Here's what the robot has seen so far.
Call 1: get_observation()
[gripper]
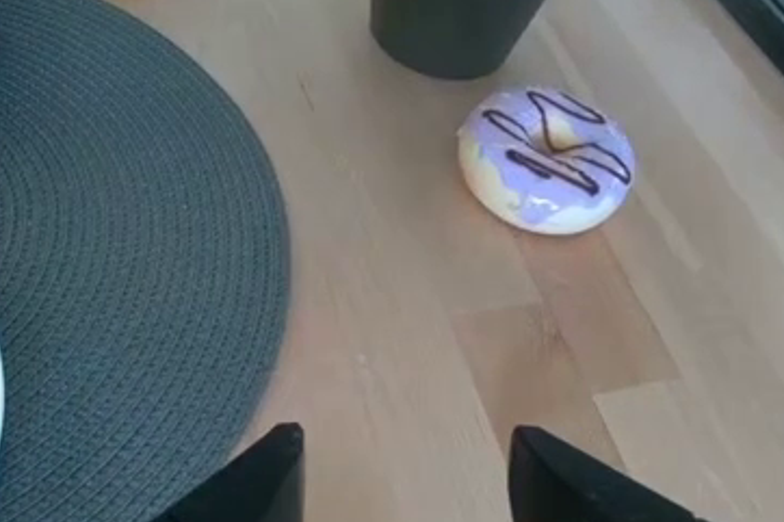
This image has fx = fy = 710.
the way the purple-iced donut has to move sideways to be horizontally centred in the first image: left.
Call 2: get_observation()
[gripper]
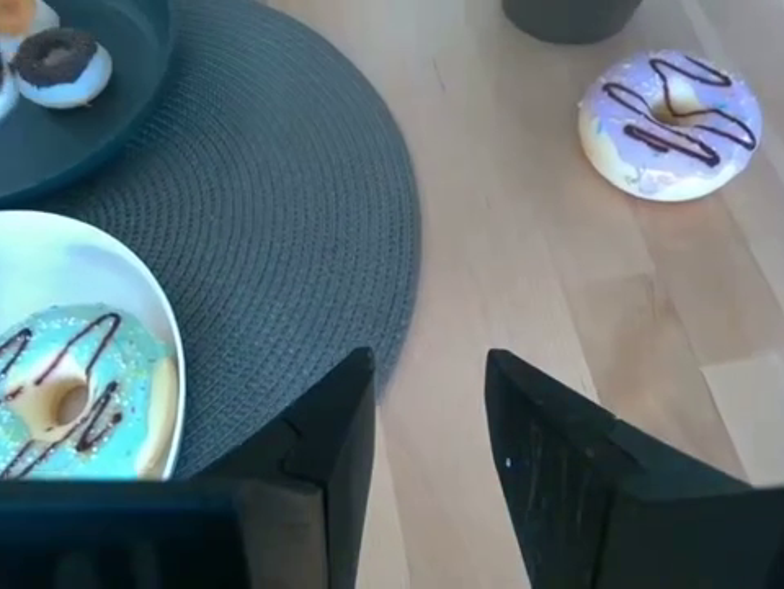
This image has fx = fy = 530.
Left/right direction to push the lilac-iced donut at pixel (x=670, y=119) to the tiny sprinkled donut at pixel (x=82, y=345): left.
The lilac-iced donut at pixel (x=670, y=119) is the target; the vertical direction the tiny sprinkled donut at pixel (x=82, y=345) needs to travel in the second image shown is up.
